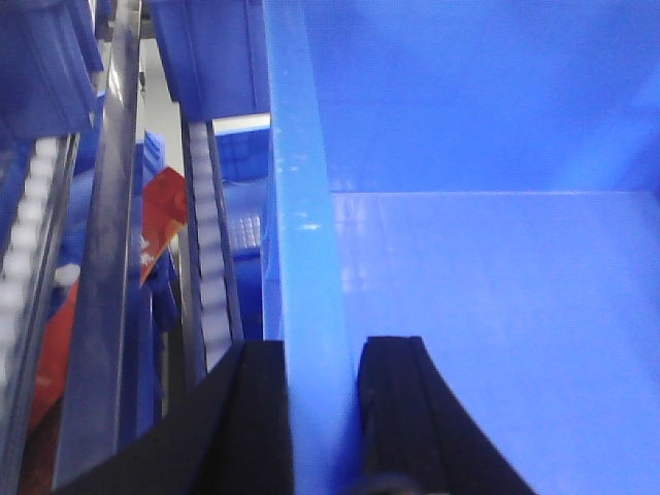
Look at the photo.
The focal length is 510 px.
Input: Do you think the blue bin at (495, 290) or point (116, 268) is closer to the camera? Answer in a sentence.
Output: When the blue bin at (495, 290) and point (116, 268) are compared by distance to the camera, the closer is the blue bin at (495, 290).
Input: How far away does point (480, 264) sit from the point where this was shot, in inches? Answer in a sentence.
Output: Relative to the camera, point (480, 264) sits at a depth of 13.4 in.
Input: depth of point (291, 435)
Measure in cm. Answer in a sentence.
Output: Seen from the camera, point (291, 435) lies at a depth of 8.9 cm.
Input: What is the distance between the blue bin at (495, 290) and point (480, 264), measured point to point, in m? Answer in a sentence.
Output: The actual distance between the blue bin at (495, 290) and point (480, 264) is close to 0.020 m.
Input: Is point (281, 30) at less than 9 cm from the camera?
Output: no
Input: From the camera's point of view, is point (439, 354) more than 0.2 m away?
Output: yes
